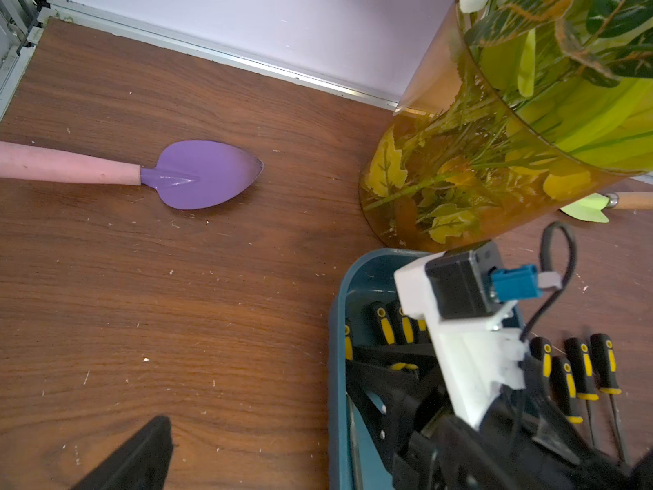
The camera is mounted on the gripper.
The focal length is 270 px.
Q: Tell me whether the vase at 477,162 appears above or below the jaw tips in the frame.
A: Above.
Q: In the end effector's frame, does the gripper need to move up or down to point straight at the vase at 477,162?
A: Up.
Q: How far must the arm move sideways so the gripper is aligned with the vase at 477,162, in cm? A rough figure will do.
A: Right by 12 centimetres.
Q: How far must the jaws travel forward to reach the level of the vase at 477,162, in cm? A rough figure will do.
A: About 14 centimetres.
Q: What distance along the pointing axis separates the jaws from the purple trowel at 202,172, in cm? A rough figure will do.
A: About 23 centimetres.
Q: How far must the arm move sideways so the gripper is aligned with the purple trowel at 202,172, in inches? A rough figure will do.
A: Left by 4 inches.
